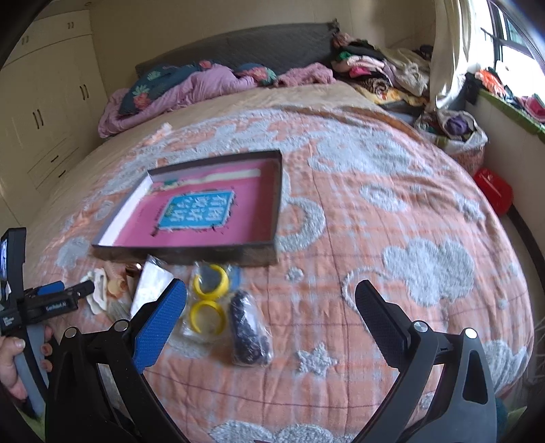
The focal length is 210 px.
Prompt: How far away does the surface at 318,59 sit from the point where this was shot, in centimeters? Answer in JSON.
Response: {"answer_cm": 145.9}

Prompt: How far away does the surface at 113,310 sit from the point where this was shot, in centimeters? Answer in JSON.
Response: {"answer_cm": 20.4}

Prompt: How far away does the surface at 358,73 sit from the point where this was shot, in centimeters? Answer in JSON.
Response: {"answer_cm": 114.3}

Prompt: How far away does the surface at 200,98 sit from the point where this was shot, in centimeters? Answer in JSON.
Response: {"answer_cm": 126.0}

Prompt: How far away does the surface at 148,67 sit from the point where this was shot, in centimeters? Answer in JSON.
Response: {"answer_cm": 150.8}

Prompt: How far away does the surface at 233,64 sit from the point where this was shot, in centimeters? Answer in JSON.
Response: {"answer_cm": 152.6}

